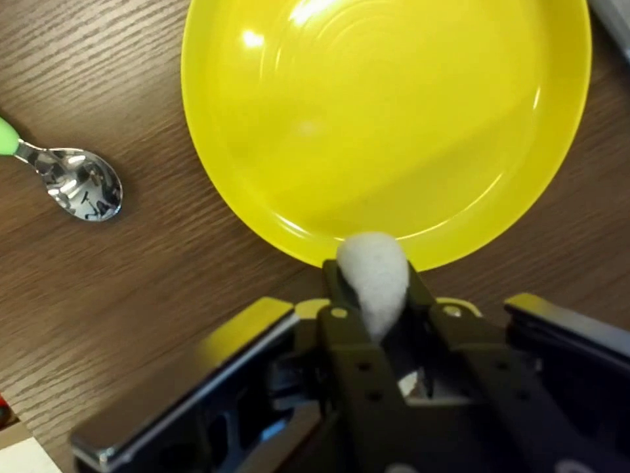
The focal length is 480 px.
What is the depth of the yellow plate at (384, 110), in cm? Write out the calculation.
Real size ≈ 17.9 cm
Opposite edges: (191, 135), (573, 135)
Apparent size = 573 − 191 = 382 px
Depth = focal length × real size / apparent size = 480 × 17.9 / 382 = 22.5 cm
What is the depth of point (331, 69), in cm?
22.6
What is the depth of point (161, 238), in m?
0.237
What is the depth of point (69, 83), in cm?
21.8
